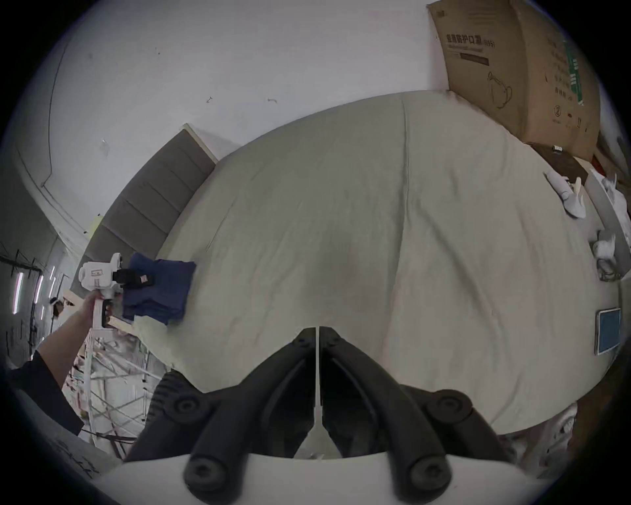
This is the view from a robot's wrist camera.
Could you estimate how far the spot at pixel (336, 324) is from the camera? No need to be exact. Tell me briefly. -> Depth: 234 millimetres.
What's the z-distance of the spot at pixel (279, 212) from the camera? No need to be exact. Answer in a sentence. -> The depth is 412 millimetres.
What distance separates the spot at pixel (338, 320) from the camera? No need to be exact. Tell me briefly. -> Roughly 235 millimetres.
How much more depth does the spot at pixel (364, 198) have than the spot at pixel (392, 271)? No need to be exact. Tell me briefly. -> Close to 90 millimetres.
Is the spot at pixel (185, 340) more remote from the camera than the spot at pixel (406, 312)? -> Yes.
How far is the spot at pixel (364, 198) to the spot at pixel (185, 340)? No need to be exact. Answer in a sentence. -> It's about 494 millimetres.
